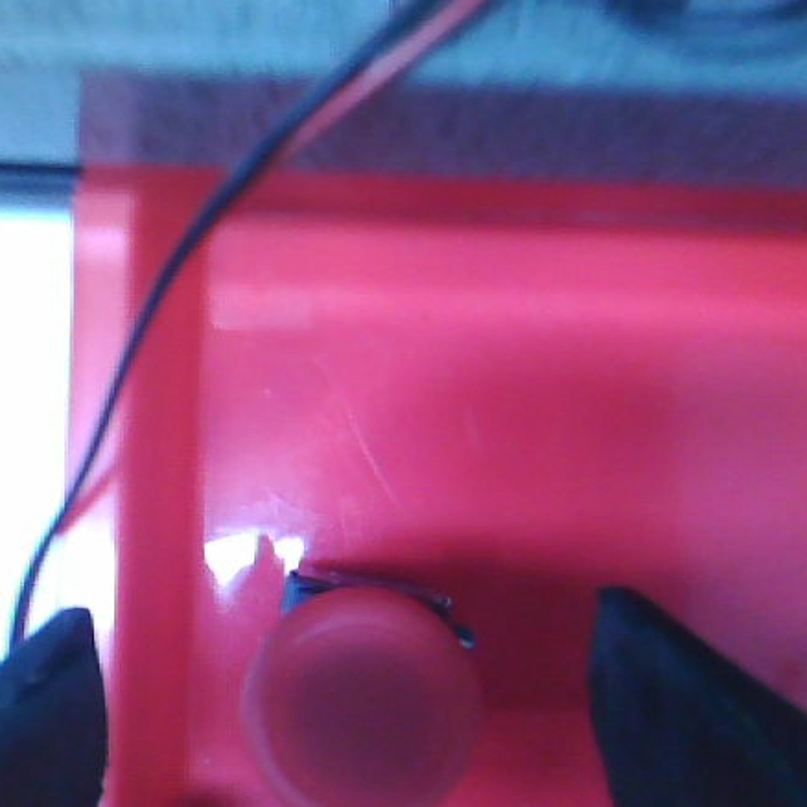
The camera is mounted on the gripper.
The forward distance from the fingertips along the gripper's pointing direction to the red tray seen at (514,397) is 4 inches.
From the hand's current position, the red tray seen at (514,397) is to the right.
